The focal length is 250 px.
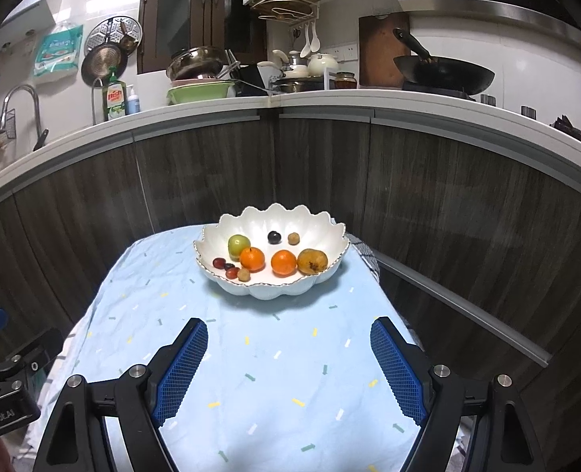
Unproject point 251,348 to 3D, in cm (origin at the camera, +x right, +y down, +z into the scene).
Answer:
(-5.4, 15.4, 31.0)

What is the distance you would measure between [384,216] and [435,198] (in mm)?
140

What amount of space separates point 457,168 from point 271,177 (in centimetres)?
61.8

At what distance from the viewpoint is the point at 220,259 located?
45.3cm

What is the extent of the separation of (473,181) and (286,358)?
0.430 metres

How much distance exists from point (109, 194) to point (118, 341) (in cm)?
42.5

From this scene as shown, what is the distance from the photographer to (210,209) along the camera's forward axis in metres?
0.751

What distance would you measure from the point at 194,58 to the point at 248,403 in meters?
1.137

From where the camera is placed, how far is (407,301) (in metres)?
0.554

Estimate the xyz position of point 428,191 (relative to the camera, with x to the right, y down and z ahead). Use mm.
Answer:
(276, -93, 434)

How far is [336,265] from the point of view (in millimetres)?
374

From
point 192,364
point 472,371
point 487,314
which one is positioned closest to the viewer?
point 192,364

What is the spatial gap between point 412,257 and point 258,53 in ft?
4.647

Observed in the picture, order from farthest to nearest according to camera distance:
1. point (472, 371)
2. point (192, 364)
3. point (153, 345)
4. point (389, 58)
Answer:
point (389, 58) > point (472, 371) > point (153, 345) > point (192, 364)

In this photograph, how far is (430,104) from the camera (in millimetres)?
345

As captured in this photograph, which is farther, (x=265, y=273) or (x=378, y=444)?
(x=265, y=273)

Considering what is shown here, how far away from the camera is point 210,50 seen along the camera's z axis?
79.9 cm

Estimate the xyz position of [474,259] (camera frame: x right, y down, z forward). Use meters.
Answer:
(0.362, 0.040, 0.384)

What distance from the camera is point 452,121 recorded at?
0.339m

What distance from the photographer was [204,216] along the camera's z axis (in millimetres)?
747

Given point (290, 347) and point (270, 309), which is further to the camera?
point (270, 309)

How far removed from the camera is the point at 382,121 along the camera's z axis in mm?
462
